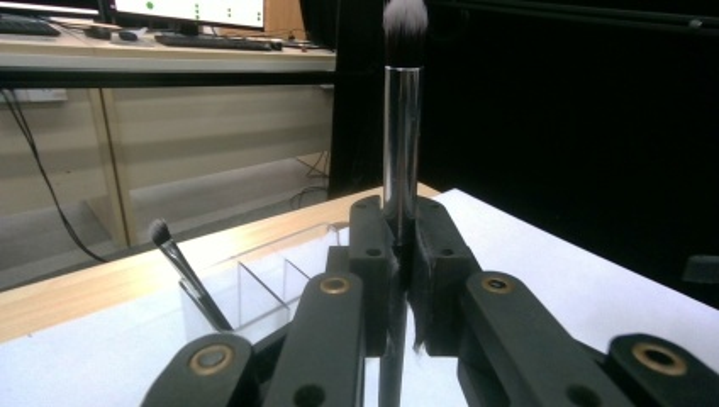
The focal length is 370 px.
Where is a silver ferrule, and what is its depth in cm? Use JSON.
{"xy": [402, 78], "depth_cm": 8.0}
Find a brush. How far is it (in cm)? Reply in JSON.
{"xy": [160, 236], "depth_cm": 21.5}
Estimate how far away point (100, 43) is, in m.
1.137
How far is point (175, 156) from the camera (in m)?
1.403
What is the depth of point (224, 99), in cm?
144.0
